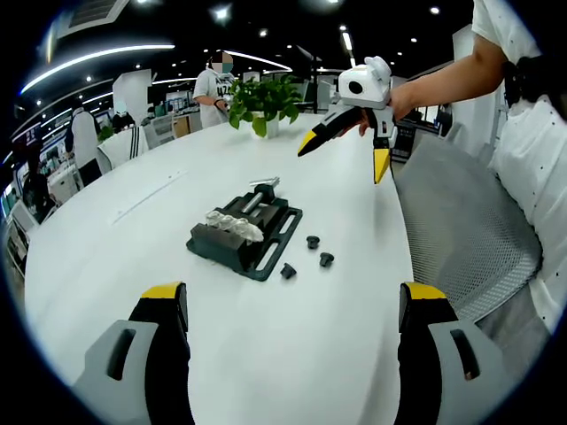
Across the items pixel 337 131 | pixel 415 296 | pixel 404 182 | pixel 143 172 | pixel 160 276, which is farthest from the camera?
pixel 143 172

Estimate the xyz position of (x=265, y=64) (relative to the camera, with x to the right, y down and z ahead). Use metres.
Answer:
(-0.786, -4.437, 4.582)

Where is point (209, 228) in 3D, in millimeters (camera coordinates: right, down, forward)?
(-106, 30, 229)

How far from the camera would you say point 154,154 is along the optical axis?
76.9 cm

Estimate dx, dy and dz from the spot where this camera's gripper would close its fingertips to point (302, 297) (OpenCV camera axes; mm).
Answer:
(10, 46, 82)

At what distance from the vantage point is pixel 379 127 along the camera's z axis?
0.24 meters

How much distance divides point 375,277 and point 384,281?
0.048 feet

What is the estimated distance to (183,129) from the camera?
3.64m

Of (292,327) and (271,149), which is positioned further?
(271,149)

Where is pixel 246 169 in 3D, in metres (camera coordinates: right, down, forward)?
(-0.124, -0.105, 0.516)

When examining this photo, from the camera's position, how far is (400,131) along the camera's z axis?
2.35m

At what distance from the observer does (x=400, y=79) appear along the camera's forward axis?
4.45 meters

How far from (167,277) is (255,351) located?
0.16 meters

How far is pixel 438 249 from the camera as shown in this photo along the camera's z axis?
213 mm

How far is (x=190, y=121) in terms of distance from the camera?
3650mm

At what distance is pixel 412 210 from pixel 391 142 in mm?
158

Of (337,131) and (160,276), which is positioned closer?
(160,276)

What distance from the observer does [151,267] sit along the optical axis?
21.4 centimetres

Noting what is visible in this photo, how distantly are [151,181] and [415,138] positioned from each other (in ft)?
10.16

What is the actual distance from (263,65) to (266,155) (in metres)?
5.89

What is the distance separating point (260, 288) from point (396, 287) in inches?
6.84

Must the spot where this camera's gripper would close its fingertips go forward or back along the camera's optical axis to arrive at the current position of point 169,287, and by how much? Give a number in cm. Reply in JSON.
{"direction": "back", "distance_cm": 3.2}

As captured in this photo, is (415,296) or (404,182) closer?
(415,296)

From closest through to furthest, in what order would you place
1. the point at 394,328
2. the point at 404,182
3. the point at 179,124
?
the point at 394,328 → the point at 404,182 → the point at 179,124

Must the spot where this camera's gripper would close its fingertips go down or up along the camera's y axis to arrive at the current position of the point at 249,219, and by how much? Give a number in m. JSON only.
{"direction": "up", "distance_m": 0.041}

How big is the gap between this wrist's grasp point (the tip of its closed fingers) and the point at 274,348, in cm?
8.8

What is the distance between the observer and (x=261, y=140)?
81.5 cm
